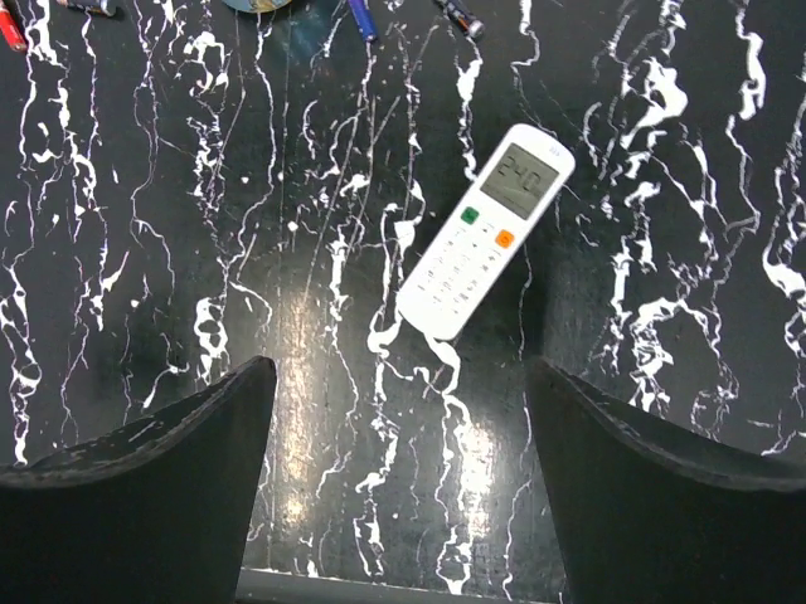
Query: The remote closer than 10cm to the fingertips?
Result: no
